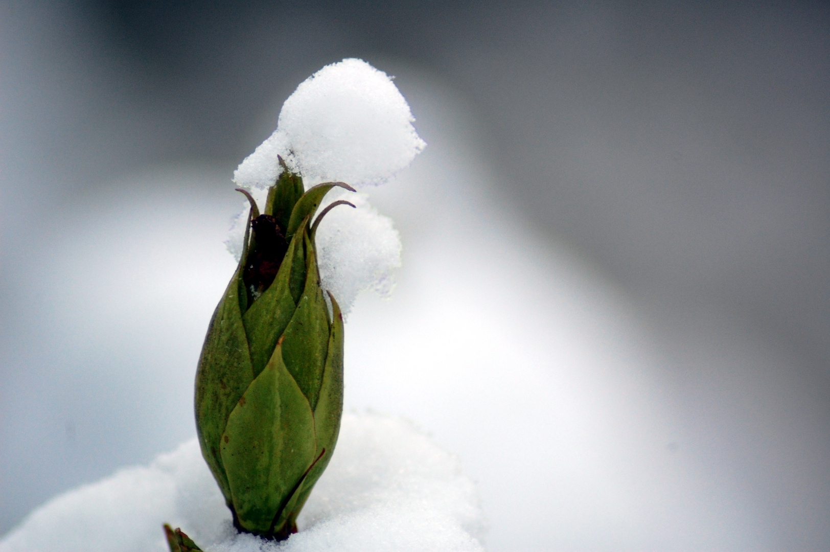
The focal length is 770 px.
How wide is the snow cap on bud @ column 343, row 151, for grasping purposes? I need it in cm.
1.6 cm
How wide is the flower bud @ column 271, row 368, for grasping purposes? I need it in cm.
1.1 cm
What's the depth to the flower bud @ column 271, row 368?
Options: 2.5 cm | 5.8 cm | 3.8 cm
5.8 cm
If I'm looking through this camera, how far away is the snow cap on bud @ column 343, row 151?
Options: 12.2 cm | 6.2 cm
6.2 cm
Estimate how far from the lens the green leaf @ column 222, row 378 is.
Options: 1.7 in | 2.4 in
2.4 in
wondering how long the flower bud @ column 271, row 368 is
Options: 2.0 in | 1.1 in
1.1 in
